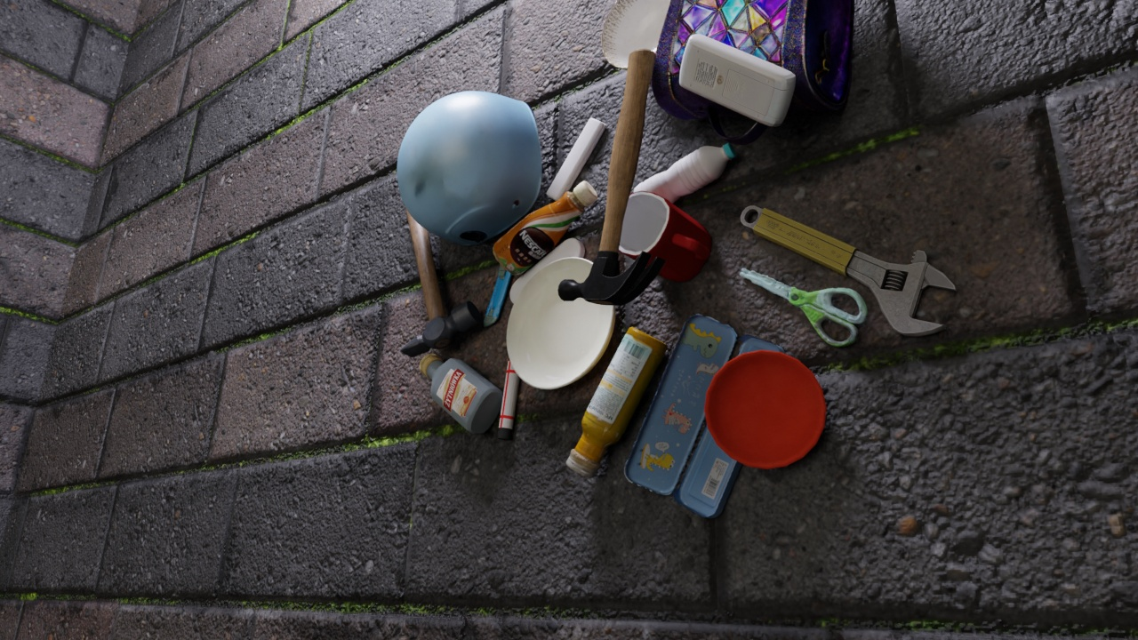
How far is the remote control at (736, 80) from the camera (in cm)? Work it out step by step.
Opposite edges: (682, 59), (790, 103)
True span parallel to the image plane ~ 12.8 cm
Apparent span = sqrt((790 - 682)**2 + (103 - 59)**2) = 117 px
Focal length ~ 820 px
Distance from the camera = focal length * true span / apparent span = 820 * 12.8 / 117 = 89.7 cm
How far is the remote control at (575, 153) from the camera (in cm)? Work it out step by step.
Opposite edges: (599, 120), (552, 200)
True span parallel to the image plane ~ 13.4 cm
Apparent span = sqrt((599 - 552)**2 + (200 - 120)**2) = 93 px
Distance from the camera = focal length * true span / apparent span = 820 * 13.4 / 93 = 118.2 cm
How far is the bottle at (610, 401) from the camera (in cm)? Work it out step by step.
Opposite edges: (650, 335), (577, 474)
True span parallel to the image plane ~ 19.0 cm
Apparent span = sqrt((650 - 577)**2 + (474 - 335)**2) = 157 px
Distance from the camera = focal length * true span / apparent span = 820 * 19.0 / 157 = 99.2 cm
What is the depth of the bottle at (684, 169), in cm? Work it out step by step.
Opposite edges: (636, 192), (726, 143)
True span parallel to the image plane ~ 13.0 cm
Apparent span = sqrt((726 - 636)**2 + (192 - 143)**2) = 102 px
Distance from the camera = focal length * true span / apparent span = 820 * 13.0 / 102 = 104.5 cm
